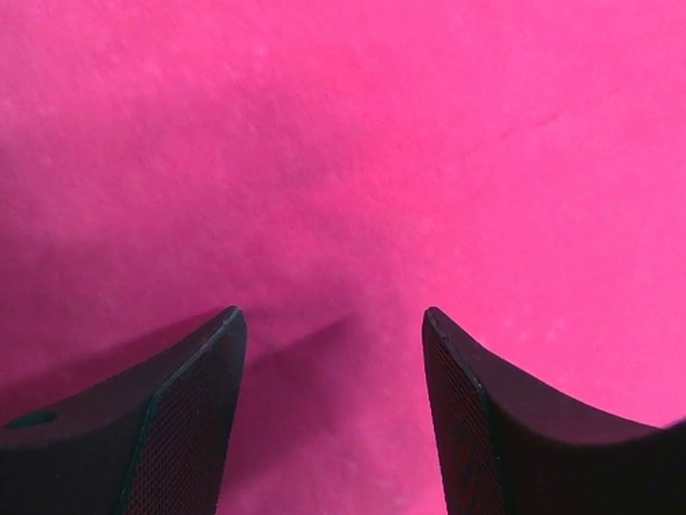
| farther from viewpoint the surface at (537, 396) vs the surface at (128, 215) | The surface at (128, 215) |
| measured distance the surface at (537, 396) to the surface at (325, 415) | 3.7 in |
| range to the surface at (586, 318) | 8.1 in |
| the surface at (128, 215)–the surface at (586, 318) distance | 6.6 in |
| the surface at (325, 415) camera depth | 6.5 in |
